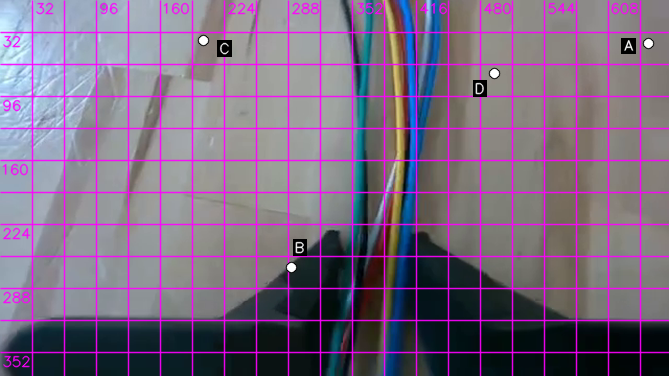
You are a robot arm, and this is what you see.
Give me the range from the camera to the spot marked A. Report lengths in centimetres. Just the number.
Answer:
9.1
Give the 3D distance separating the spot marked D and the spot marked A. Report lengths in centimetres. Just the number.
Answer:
4.0
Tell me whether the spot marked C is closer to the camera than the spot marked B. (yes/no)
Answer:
No.
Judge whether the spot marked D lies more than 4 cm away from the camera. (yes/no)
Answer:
Yes.
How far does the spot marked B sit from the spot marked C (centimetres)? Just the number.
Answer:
7.3
